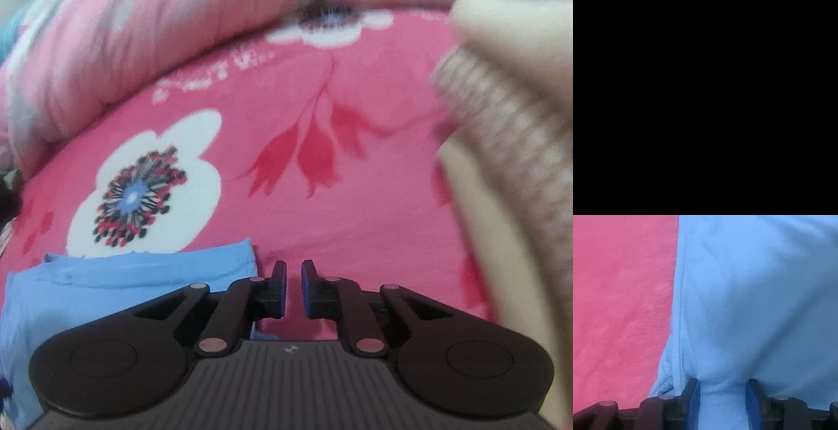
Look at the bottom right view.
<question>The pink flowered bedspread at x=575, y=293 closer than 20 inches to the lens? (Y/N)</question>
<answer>Y</answer>
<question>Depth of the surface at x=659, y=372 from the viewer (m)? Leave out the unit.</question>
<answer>0.174</answer>
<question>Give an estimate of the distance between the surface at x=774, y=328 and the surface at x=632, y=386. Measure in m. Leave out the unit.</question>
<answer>0.103</answer>
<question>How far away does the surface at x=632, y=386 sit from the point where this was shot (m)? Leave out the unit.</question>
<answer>0.174</answer>
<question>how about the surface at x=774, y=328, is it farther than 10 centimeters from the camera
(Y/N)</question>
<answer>Y</answer>
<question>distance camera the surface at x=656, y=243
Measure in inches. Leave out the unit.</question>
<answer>9.3</answer>
